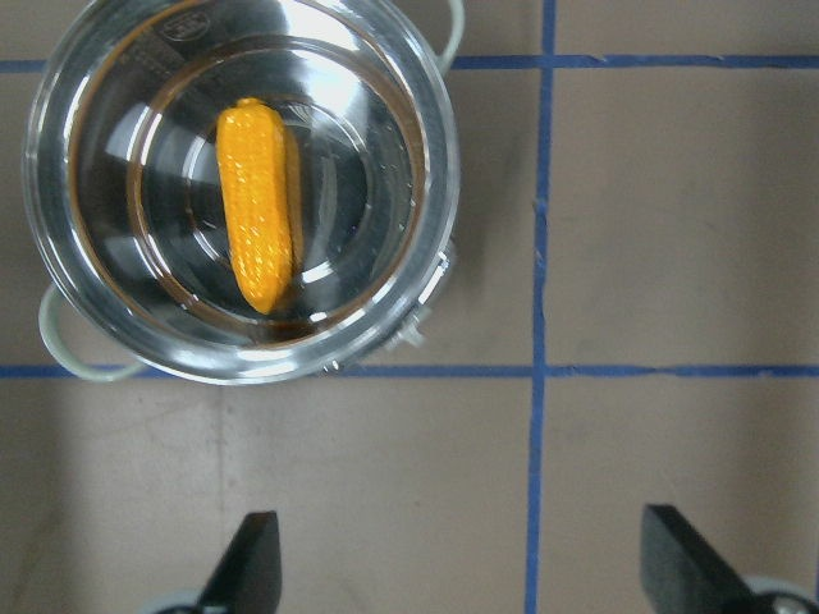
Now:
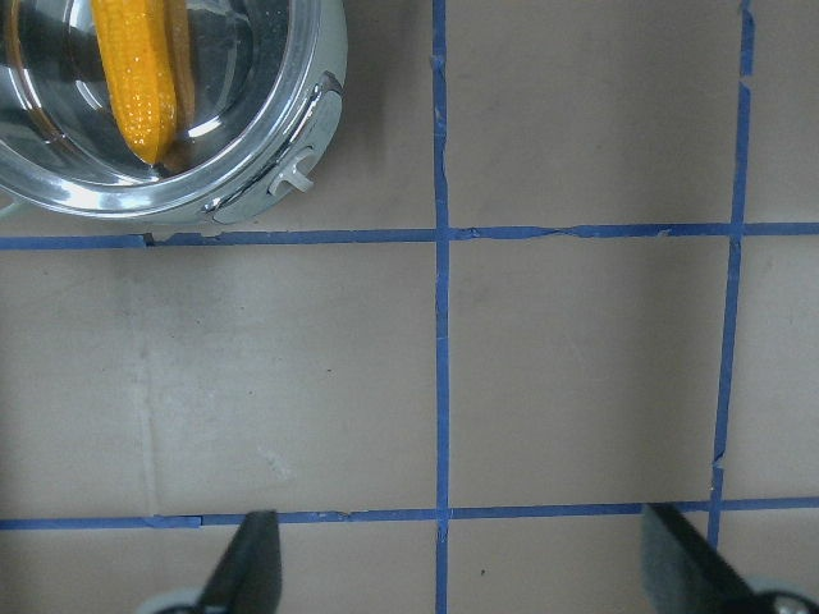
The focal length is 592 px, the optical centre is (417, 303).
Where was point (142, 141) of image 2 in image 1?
[259, 294]
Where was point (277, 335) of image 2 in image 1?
[367, 468]
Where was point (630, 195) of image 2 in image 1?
[731, 336]
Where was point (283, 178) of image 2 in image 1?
[402, 338]
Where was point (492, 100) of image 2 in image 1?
[593, 241]
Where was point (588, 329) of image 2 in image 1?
[685, 469]
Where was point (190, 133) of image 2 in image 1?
[299, 278]
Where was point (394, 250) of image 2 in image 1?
[489, 385]
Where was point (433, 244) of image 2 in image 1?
[529, 381]
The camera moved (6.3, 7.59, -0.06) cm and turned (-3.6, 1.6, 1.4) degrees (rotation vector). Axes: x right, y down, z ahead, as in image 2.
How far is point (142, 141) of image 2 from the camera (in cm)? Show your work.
Same point in image 1: (259, 294)
Lens distortion: small
Corrected for the turn = (259, 294) rotated by (3.6, -1.6, -1.4) degrees = (240, 261)
Parallax in y = 261 - 141 = 120 px
Pixels from centre = 261 - 303 = -42 px
Depth = (focal length × move down - pixels from centre × move ahead) / parallax = (592 × 7.59 - (-42) × (-0.06)) / 120 = (4493.28 - 2.52) / 120 = 4490.76 / 120 = 37.4 cm
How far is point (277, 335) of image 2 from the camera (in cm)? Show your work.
Same point in image 1: (367, 468)
Lens distortion: small
Corrected for the turn = (367, 468) rotated by (3.6, -1.6, -1.4) degrees = (355, 430)
Parallax in y = 430 - 335 = 95 px
Pixels from centre = 430 - 303 = 127 px
Depth = (focal length × move down - pixels from centre × move ahead) / parallax = (592 × 7.59 - 127 × (-0.06)) / 95 = (4493.28 - (-7.62)) / 95 = 4500.9 / 95 = 47.4 cm
